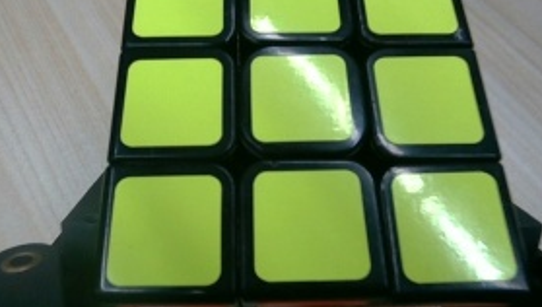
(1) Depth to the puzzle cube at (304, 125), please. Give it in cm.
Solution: approx. 6.8 cm
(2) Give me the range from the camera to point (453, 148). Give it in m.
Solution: approx. 0.067 m
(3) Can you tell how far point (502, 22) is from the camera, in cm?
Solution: approx. 13.9 cm
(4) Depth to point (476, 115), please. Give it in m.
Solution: approx. 0.070 m
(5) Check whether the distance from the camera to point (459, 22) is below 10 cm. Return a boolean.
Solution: true
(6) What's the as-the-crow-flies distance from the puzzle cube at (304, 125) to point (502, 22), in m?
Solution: approx. 0.105 m
